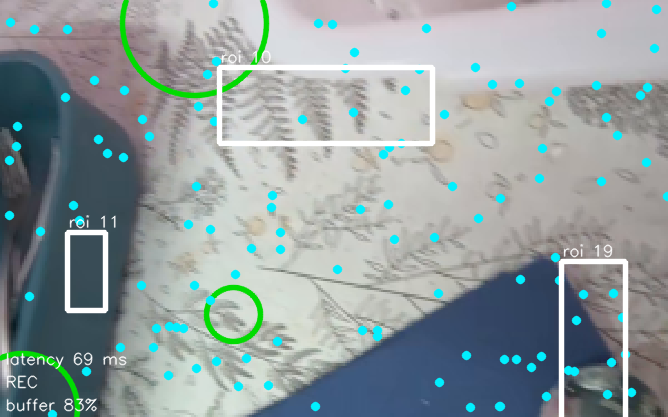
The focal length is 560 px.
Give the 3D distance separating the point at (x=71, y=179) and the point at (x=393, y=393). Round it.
16 centimeters
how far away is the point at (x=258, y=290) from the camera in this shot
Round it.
25 centimeters
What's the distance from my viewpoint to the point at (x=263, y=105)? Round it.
28 centimeters
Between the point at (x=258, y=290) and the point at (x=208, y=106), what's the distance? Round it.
10 centimeters
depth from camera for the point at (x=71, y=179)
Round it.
23 centimeters
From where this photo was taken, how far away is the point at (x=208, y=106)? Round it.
29 centimeters
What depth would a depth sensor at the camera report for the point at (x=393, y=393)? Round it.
22 centimeters
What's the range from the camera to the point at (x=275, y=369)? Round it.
24 centimeters
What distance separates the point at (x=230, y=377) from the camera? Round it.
25 centimeters
